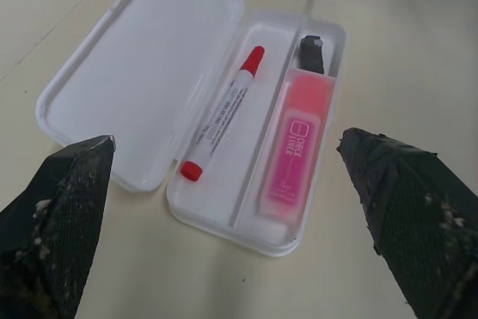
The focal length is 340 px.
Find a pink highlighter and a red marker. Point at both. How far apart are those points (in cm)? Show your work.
Pink highlighter: at (284, 196), depth ≈ 21.2 cm
Red marker: at (213, 131), depth ≈ 23.8 cm
Difference in the image plane ≈ 5.8 cm
Depth difference = 23.8 − 21.2 = 2.6 cm
Distance = √(difference in the image plane² + depth difference²) = √(5.8² + 2.6²) = 6.4 cm
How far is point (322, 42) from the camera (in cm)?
29.6
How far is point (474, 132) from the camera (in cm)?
25.3
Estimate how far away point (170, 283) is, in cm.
19.0
